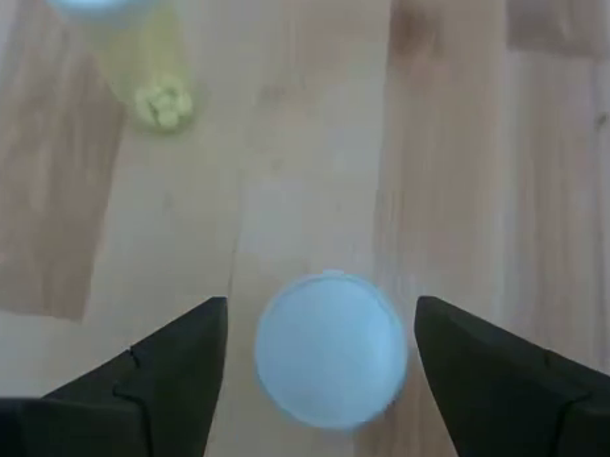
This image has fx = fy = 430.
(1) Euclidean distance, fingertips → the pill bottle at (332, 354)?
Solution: 1.3 inches
